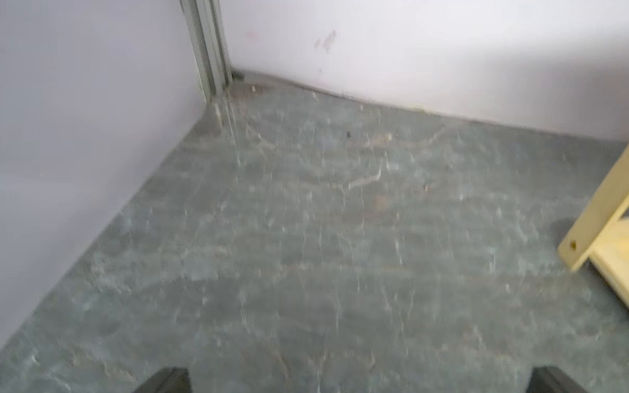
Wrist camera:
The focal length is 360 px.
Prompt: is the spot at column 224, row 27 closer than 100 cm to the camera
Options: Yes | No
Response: Yes

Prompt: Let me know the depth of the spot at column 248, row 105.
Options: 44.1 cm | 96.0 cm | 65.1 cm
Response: 44.1 cm

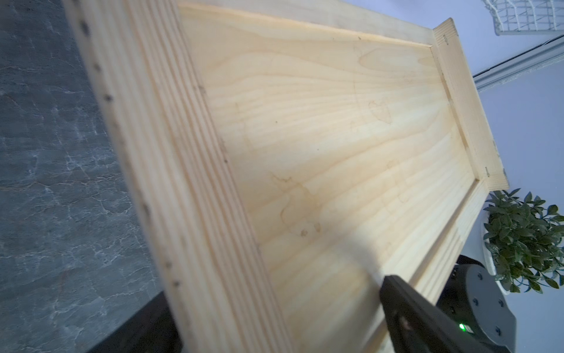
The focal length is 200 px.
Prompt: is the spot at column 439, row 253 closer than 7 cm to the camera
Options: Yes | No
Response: No

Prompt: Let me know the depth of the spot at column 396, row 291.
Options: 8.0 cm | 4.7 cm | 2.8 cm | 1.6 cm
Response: 8.0 cm

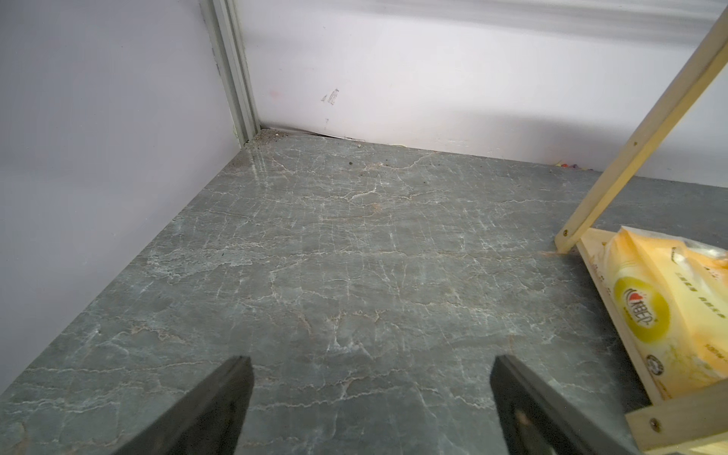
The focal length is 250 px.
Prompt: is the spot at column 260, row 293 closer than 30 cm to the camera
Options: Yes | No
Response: Yes

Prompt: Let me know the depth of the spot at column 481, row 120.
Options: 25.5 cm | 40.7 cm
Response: 40.7 cm

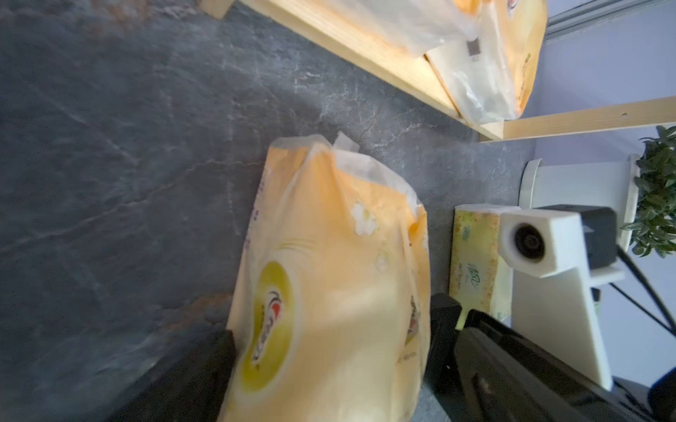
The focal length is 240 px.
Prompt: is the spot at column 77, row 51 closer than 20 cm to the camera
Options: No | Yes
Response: Yes

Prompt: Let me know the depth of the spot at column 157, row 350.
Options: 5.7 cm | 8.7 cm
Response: 8.7 cm

